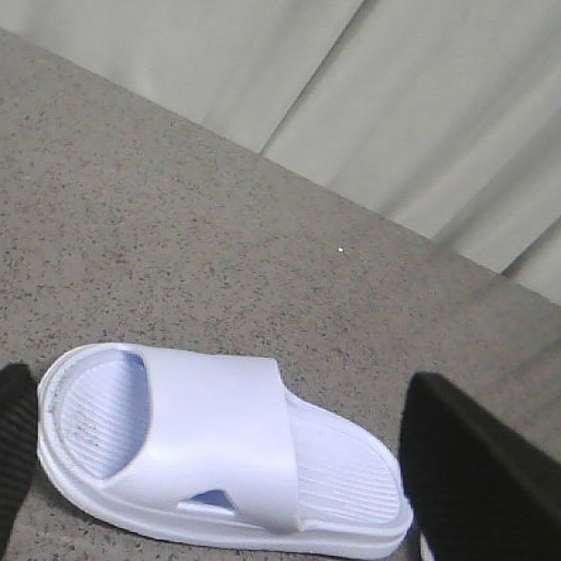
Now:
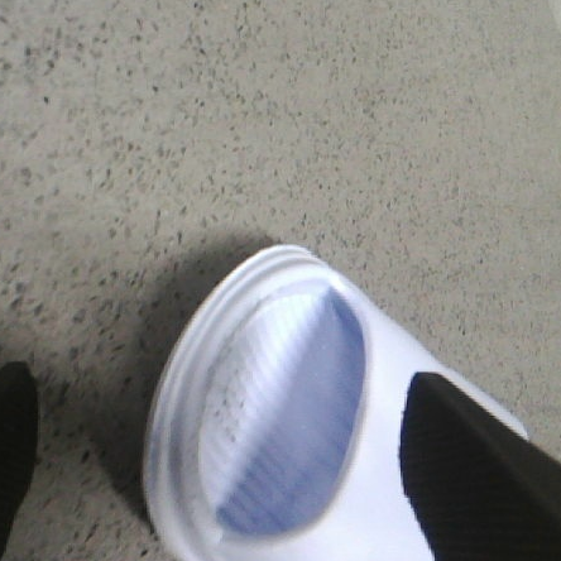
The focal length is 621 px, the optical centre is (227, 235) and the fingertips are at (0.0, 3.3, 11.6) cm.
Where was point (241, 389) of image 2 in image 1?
[89, 420]
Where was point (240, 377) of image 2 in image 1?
[84, 413]
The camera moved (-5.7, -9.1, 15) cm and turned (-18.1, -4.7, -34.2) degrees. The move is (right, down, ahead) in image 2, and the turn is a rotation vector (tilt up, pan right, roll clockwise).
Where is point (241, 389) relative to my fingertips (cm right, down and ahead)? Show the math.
In image 1: (89, 420)
Lens distortion: small
Without the rotation = (89, 420) rotated by (18.1, 4.7, 34.2) degrees = (121, 139)
Shift in y = 139 - 389 = -250 px
Pixels from centre = 139 - 235 = -96 px
Depth = (focal length * move down - pixels from centre * move ahead) / shift = (621 * (-9.1) - (-96) * 15) / (-250) = (-5651.1 - (-1440)) / (-250) = -4211.1 / (-250) = 16.8 cm
Right of the camera = (x - centre x) * depth / focal length = (241 - 227) * 16.8 / 621 = 0.4 cm
Down from the camera = (y - centre y) * depth / focal length = (389 - 235) * 16.8 / 621 = 4.2 cm
Offset = (right, down, depth) - fingertips = (0.4, 4.2, 16.8) - (0.0, 3.3, 11.6) = (0.4, 0.9, 5.2) cm
Between the fingers? no
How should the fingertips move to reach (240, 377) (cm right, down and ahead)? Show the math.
In image 1: (84, 413)
Lens distortion: small
Without the rotation = (84, 413) rotated by (18.1, 4.7, 34.2) degrees = (120, 130)
Shift in y = 130 - 377 = -247 px
Pixels from centre = 130 - 235 = -105 px
Depth = (focal length * move down - pixels from centre * move ahead) / shift = (621 * (-9.1) - (-105) * 15) / (-247) = (-5651.1 - (-1575)) / (-247) = -4076.1 / (-247) = 16.5 cm
Right of the camera = (x - centre x) * depth / focal length = (240 - 227) * 16.5 / 621 = 0.3 cm
Down from the camera = (y - centre y) * depth / focal length = (377 - 235) * 16.5 / 621 = 3.8 cm
Offset = (right, down, depth) - fingertips = (0.3, 3.8, 16.5) - (0.0, 3.3, 11.6) = (0.3, 0.5, 4.9) cm
Between the fingers? no
